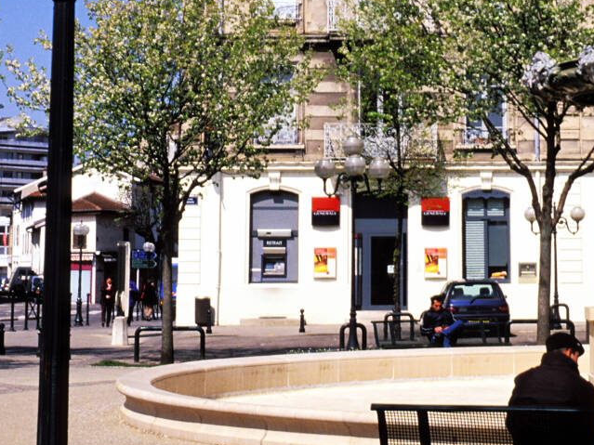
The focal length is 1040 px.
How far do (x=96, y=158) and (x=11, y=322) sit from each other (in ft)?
58.6

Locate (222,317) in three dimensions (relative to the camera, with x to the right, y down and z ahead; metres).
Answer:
(-2.42, 3.10, 34.34)

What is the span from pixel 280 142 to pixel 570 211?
32.0ft

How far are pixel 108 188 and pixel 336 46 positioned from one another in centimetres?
4053

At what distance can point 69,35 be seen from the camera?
4.68m

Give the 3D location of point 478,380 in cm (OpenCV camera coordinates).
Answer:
(256, 224, 1454)

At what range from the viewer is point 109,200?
6776 cm

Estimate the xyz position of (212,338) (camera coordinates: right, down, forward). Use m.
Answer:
(-2.27, 3.14, 28.41)

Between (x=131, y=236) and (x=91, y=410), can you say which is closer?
(x=91, y=410)

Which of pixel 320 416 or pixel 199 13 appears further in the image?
pixel 199 13

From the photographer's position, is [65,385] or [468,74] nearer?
[65,385]

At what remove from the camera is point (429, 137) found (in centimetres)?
3295

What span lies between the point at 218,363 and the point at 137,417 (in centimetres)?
211

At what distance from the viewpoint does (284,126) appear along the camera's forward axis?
33704 mm

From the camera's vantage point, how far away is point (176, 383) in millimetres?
12362

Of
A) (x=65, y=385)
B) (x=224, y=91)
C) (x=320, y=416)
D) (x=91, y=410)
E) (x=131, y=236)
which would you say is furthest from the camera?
(x=131, y=236)

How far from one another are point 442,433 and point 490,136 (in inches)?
655

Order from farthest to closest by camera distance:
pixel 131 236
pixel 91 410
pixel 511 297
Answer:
pixel 131 236
pixel 511 297
pixel 91 410

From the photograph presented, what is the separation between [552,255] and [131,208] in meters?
29.4

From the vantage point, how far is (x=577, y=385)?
6.49 meters

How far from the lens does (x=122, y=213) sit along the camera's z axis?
5975 centimetres

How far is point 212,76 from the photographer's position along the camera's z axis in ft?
67.4

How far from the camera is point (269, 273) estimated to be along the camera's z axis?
34552 millimetres
